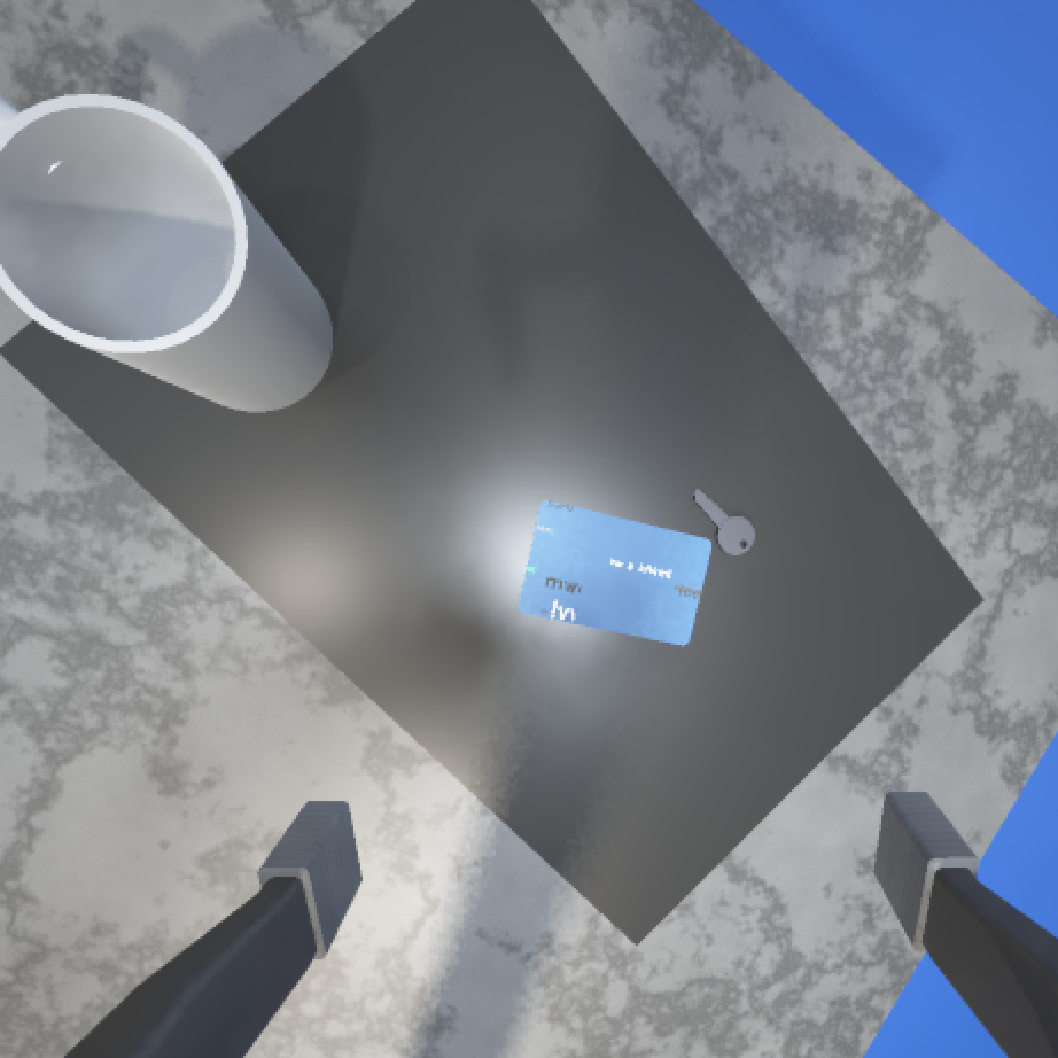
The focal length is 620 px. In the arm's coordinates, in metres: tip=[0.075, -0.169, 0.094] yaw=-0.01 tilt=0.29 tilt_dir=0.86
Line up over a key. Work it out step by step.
Key: at (726, 526)
Going straight down, the gripper lands at: (543, 651)
Offset right in the picture ≈ 0.090 m
Offset up in the picture ≈ 0.057 m
Picture right, in the arm's axes = (cos(yaw), sin(yaw)) = (cos(-0.01), sin(-0.01)) = (1.000, -0.010)
Picture up, in the arm's axes = (-sin(yaw), cos(yaw)) = (0.010, 1.000)
Move = offset right × picture right + offset up × picture up = 0.090 × (1.000, -0.010) + 0.057 × (0.010, 1.000) = (0.091, 0.056) m
New position = tip + move = (0.075, -0.169) + (0.091, 0.056) = (0.166, -0.113) m
Distance to move = √(0.091² + 0.056²) = 0.107 m
Lined up before moving (within 0.02 m)? 0.107 ≥ 0.02, so no
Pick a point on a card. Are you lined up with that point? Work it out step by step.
Card: at (613, 574)
Going straight down, the gripper lands at: (543, 651)
Offset right in the picture ≈ 0.035 m
Offset up in the picture ≈ 0.035 m
Picture right, in the arm's axes = (cos(yaw), sin(yaw)) = (cos(-0.01), sin(-0.01)) = (1.000, -0.010)
Picture up, in the arm's axes = (-sin(yaw), cos(yaw)) = (0.010, 1.000)
Move = offset right × picture right + offset up × picture up = 0.035 × (1.000, -0.010) + 0.035 × (0.010, 1.000) = (0.035, 0.035) m
New position = tip + move = (0.075, -0.169) + (0.035, 0.035) = (0.110, -0.134) m
Distance to move = √(0.035² + 0.035²) = 0.049 m
Lined up (within 0.02 m)? 0.049 ≥ 0.02, so no
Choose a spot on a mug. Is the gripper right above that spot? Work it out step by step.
Mug: at (143, 249)
Going straight down, the gripper lands at: (543, 651)
Offset right in the picture ≈ -0.142 m
Offset up in the picture ≈ 0.162 m
Picture right, in the arm's axes = (cos(yaw), sin(yaw)) = (cos(-0.01), sin(-0.01)) = (1.000, -0.010)
Picture up, in the arm's axes = (-sin(yaw), cos(yaw)) = (0.010, 1.000)
Move = offset right × picture right + offset up × picture up = -0.142 × (1.000, -0.010) + 0.162 × (0.010, 1.000) = (-0.140, 0.163) m
New position = tip + move = (0.075, -0.169) + (-0.140, 0.163) = (-0.065, -0.006) m
Distance to move = √((-0.140)² + 0.163²) = 0.215 m
Lined up (within 0.02 m)? 0.215 ≥ 0.02, so no
